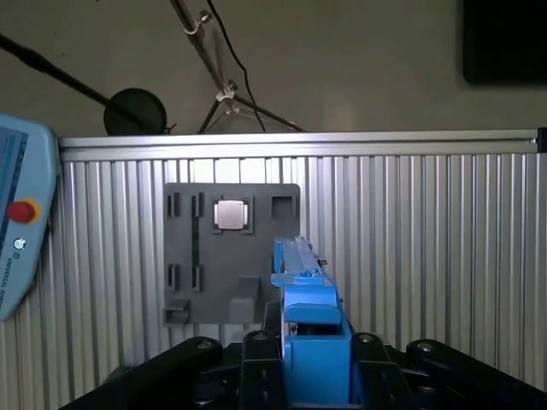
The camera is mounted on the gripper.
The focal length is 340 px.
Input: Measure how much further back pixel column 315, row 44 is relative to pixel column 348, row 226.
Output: 31.3 inches.
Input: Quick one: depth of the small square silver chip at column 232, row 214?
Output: 19.6 inches.
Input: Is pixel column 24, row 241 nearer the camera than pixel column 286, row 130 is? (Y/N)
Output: Y.
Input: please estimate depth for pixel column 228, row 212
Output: 19.6 inches.
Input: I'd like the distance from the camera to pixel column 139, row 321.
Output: 20.1 inches.
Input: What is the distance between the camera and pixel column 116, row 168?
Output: 20.3 inches.
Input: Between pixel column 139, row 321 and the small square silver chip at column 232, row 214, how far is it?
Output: 8.5 inches.
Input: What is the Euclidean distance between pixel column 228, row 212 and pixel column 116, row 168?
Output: 7.3 inches.
